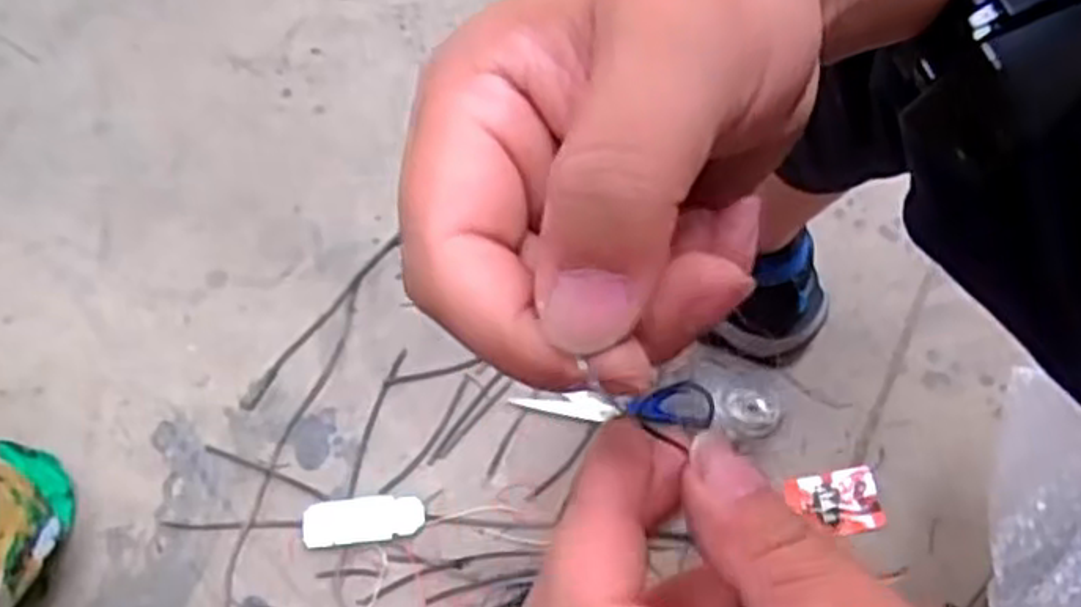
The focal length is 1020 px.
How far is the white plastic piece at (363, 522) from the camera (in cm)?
78.3
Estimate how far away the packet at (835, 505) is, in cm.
79.7
